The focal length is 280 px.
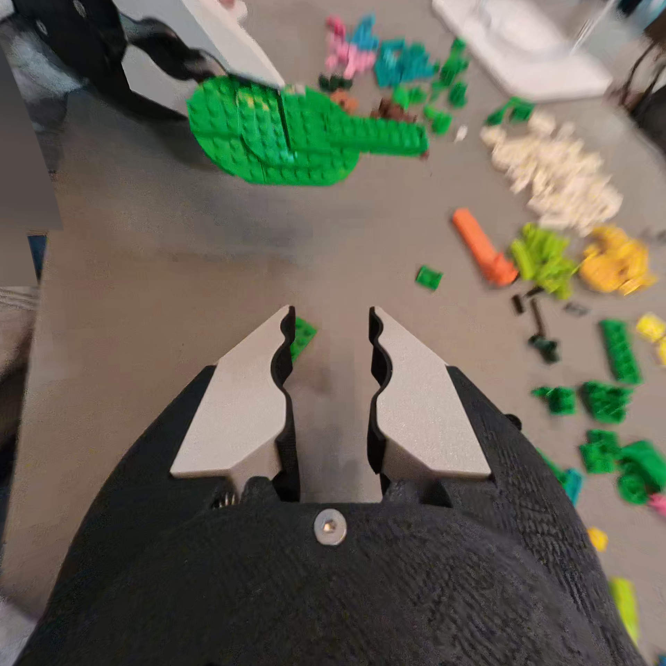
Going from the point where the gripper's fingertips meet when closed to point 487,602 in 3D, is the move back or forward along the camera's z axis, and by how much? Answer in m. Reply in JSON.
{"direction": "back", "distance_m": 0.112}

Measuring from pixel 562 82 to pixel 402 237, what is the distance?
0.344 metres

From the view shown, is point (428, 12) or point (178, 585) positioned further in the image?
point (428, 12)

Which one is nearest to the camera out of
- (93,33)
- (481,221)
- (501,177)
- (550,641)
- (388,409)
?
(550,641)

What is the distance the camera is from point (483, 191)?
252 mm

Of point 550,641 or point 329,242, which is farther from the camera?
point 329,242

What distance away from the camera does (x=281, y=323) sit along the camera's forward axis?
0.383 ft

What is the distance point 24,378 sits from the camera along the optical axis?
227 mm

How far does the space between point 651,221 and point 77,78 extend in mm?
519

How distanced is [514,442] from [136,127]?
0.311 meters

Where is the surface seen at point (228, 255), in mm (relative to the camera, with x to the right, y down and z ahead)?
(-71, -53, 190)

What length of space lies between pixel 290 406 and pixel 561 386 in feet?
0.610

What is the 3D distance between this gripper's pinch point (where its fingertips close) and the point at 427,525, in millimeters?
115

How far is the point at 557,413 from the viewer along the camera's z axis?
0.592ft

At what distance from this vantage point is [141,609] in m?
0.041

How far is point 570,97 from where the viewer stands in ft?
1.106

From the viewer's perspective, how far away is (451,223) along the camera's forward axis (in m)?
0.231

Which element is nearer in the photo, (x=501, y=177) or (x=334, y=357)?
(x=334, y=357)

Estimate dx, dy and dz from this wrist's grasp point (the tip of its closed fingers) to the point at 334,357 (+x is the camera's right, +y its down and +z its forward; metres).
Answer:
(0.001, 0.029, 0.021)

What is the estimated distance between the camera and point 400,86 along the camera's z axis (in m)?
0.293

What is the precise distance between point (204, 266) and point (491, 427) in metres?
0.182

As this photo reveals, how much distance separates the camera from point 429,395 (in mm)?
82

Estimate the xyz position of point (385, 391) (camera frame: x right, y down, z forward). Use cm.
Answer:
(1.6, 1.8, 8.3)

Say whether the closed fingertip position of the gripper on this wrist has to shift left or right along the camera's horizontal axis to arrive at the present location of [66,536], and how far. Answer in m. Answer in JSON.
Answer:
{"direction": "left", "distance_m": 0.119}

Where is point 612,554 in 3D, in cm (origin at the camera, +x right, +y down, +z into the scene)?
(15.4, 12.2, 15.4)

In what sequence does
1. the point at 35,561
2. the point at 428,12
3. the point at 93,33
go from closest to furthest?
the point at 35,561, the point at 93,33, the point at 428,12

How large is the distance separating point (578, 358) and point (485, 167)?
0.623 feet
